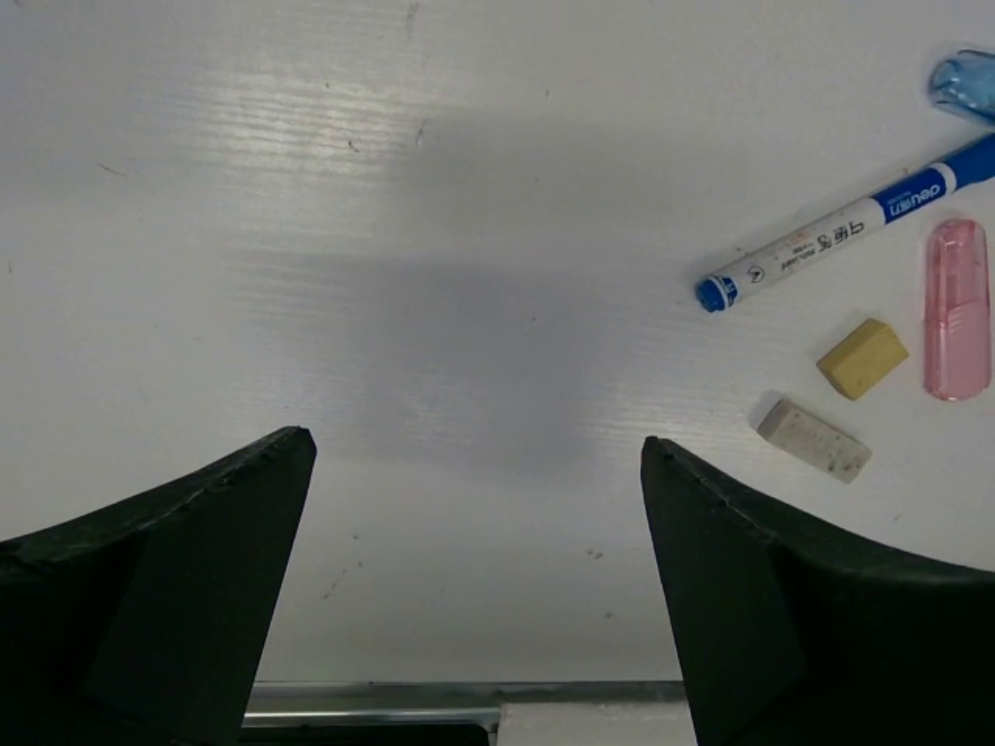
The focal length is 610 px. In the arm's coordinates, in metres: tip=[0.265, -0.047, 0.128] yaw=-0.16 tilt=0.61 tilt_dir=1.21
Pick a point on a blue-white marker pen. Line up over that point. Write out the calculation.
Blue-white marker pen: at (969, 167)
Spot straight below the gripper: (448, 340)
Offset right in the picture ≈ 0.214 m
Offset up in the picture ≈ 0.071 m
Picture right, in the arm's axes = (cos(yaw), sin(yaw)) = (cos(-0.16), sin(-0.16)) = (0.987, -0.159)
Picture up, in the arm's axes = (-sin(yaw), cos(yaw)) = (0.159, 0.987)
Move = offset right × picture right + offset up × picture up = 0.214 × (0.987, -0.159) + 0.071 × (0.159, 0.987) = (0.223, 0.036) m
Goal = tip + move = (0.265, -0.047) + (0.223, 0.036) = (0.488, -0.011) m
Distance to move = √(0.223² + 0.036²) = 0.226 m
Lined up before the move (within 0.02 m)? 0.226 ≥ 0.02, so no
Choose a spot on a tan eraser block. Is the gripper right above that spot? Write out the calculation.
Tan eraser block: at (872, 350)
Spot straight below the gripper: (448, 340)
Offset right in the picture ≈ 0.190 m
Offset up in the picture ≈ -0.007 m
Picture right, in the arm's axes = (cos(yaw), sin(yaw)) = (cos(-0.16), sin(-0.16)) = (0.987, -0.159)
Picture up, in the arm's axes = (-sin(yaw), cos(yaw)) = (0.159, 0.987)
Move = offset right × picture right + offset up × picture up = 0.190 × (0.987, -0.159) + (-0.007) × (0.159, 0.987) = (0.186, -0.037) m
Goal = tip + move = (0.265, -0.047) + (0.186, -0.037) = (0.451, -0.084) m
Distance to move = √(0.186² + (-0.037)²) = 0.190 m
Lined up (within 0.02 m)? 0.190 ≥ 0.02, so no
